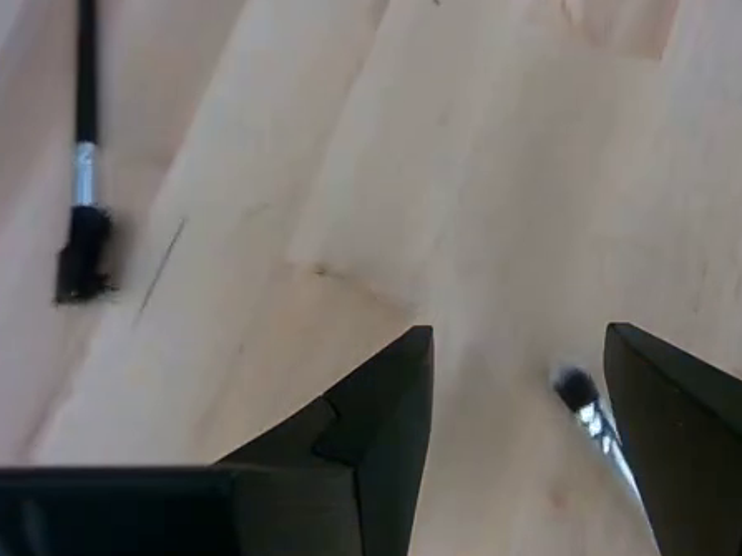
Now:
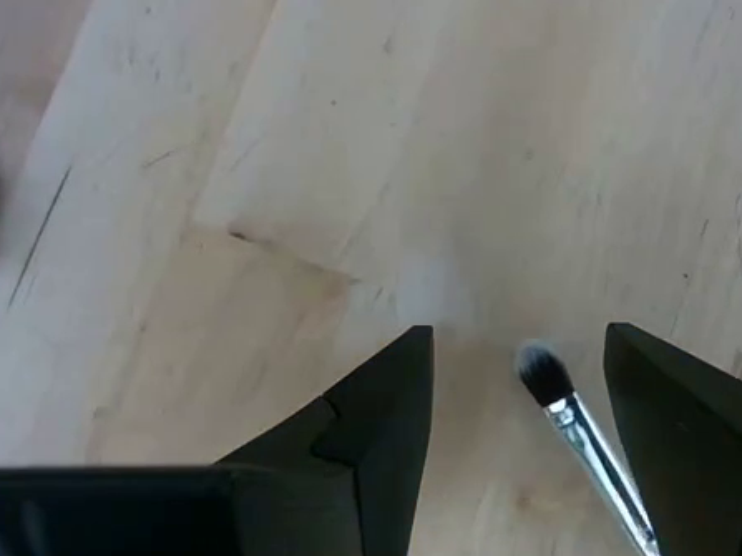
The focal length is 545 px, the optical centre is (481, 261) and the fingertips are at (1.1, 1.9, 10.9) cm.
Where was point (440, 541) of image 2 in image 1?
[484, 536]
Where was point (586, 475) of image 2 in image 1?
[613, 477]
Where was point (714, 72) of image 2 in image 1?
[712, 139]
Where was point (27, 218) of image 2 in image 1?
[150, 258]
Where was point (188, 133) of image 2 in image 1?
[281, 190]
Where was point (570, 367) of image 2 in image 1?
[596, 380]
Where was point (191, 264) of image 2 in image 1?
[281, 295]
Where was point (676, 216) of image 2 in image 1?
[683, 254]
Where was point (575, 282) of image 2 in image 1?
[598, 309]
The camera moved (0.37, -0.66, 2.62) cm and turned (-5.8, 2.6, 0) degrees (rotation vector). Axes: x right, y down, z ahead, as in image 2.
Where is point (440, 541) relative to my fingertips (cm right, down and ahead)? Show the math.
Same point in image 1: (484, 536)
Lens distortion: small
With the camera's turn undone = (484, 536) rotated by (5.8, -2.6, 0) degrees = (460, 470)
Shift in y = 470 - 541 = -71 px
Pixels from centre = 470 - 261 = 209 px
Depth = (focal length * move down - pixels from centre * move ahead) / shift = (545 * (-0.66) - 209 * 2.62) / (-71) = (-359.7 - 547.58) / (-71) = -907.28 / (-71) = 12.8 cm
Right of the camera = (x - centre x) * depth / focal length = (440 - 481) * 12.8 / 545 = -1.0 cm
Down from the camera = (y - centre y) * depth / focal length = (541 - 261) * 12.8 / 545 = 6.6 cm
Offset = (right, down, depth) - fingertips = (-1.0, 6.6, 12.8) - (1.1, 1.9, 10.9) = (-2.1, 4.7, 1.9) cm
If I closed now, would that point be between the fingertips? no
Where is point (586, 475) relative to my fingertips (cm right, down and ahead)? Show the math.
Same point in image 1: (613, 477)
Lens distortion: small
With the camera's turn undone = (613, 477) rotated by (5.8, -2.6, 0) degrees = (583, 414)
Shift in y = 414 - 475 = -61 px
Pixels from centre = 414 - 261 = 153 px
Depth = (focal length * move down - pixels from centre * move ahead) / shift = (545 * (-0.66) - 153 * 2.62) / (-61) = (-359.7 - 400.86) / (-61) = -760.56 / (-61) = 12.5 cm
Right of the camera = (x - centre x) * depth / focal length = (586 - 481) * 12.5 / 545 = 2.4 cm
Down from the camera = (y - centre y) * depth / focal length = (475 - 261) * 12.5 / 545 = 4.9 cm
Offset = (right, down, depth) - fingertips = (2.4, 4.9, 12.5) - (1.1, 1.9, 10.9) = (1.3, 3.0, 1.6) cm
If I closed now, would that point be between the fingertips? no
